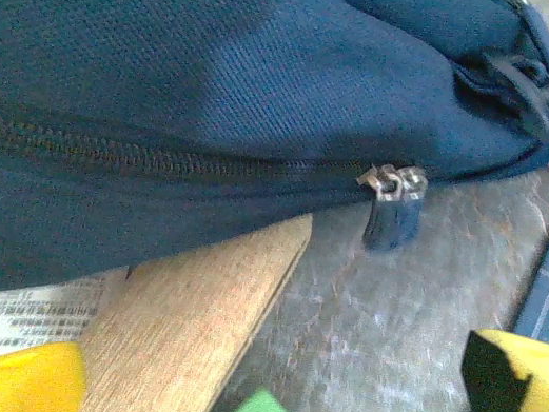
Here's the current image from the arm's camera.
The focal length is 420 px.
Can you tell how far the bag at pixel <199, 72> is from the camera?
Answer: Close to 3.4 in.
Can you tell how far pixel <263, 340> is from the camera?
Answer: Close to 8.1 in.
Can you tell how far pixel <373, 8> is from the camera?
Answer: Close to 4.7 in.
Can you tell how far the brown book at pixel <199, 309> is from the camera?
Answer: Close to 7.0 in.
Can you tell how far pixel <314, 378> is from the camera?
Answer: Close to 7.7 in.
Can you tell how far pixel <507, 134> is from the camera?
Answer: Close to 5.8 in.
